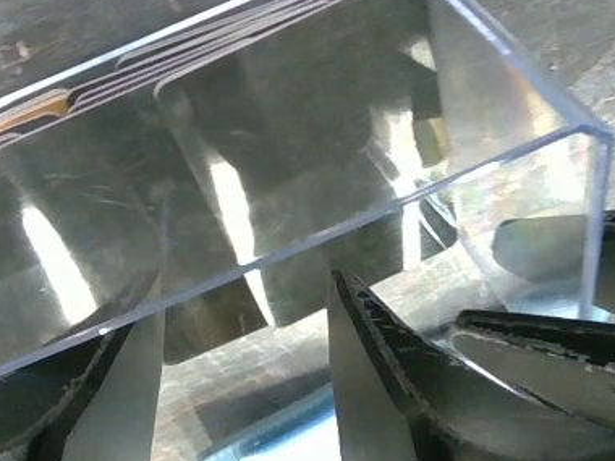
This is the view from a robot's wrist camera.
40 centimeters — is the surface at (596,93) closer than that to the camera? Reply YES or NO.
YES.

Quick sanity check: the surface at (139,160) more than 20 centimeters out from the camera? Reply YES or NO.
NO.

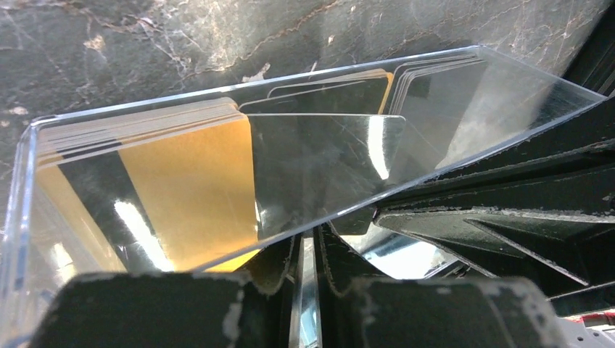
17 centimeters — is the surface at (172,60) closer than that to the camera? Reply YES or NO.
YES.

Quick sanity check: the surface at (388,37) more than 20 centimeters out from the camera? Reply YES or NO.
NO.

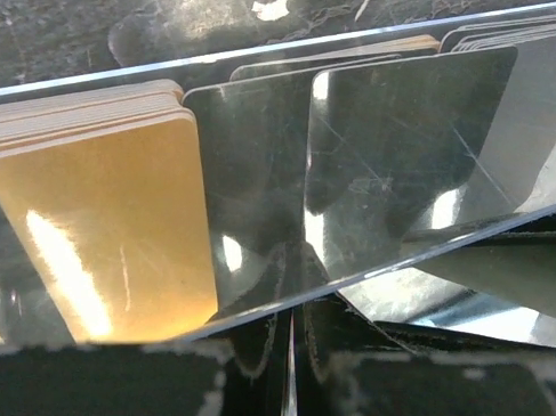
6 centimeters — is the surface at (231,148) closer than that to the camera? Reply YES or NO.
NO.

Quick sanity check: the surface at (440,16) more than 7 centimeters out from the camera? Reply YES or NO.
YES.

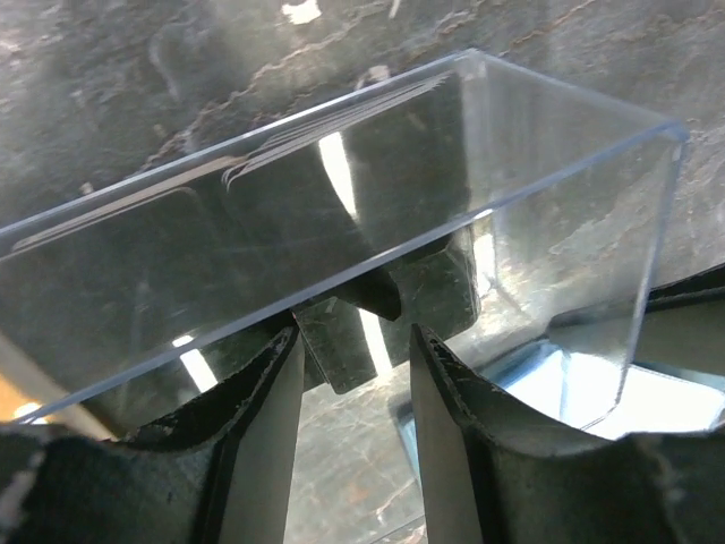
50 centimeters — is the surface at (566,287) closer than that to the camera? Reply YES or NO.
YES.

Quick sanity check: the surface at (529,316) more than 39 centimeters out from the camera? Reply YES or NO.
NO.

